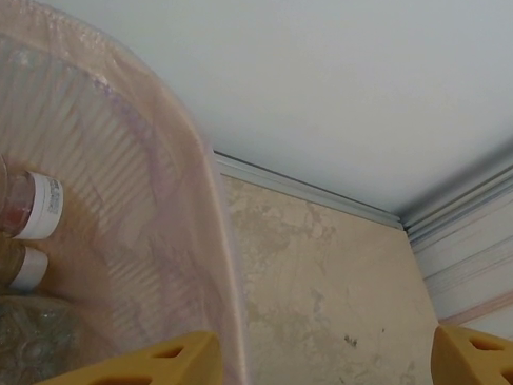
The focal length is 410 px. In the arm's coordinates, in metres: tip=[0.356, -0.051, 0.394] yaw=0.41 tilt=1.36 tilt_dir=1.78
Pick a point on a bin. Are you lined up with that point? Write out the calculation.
Bin: pixel (144, 187)
Where the gripper would land if lowered straight down: below the picture
Error right in the picture ≈ -0.030 m
Error up in the picture ≈ 0.123 m
Picture right, in the arm's axes = (cos(yaw), sin(yaw)) = (cos(0.41), sin(0.41)) = (0.917, 0.399)
Picture up, in the arm's axes = (-sin(yaw), cos(yaw)) = (-0.399, 0.917)
Move = error right * picture right + error up * picture up = -0.030 * (0.917, 0.399) + 0.123 * (-0.399, 0.917) = (-0.077, 0.101) m
Goal = tip + move = (0.356, -0.051) + (-0.077, 0.101) = (0.279, 0.050) m
Length of the move = sqrt((-0.077)^2 + 0.101^2) = 0.127 m
Lined up (within 0.02 m)? 0.127 >= 0.02, so no
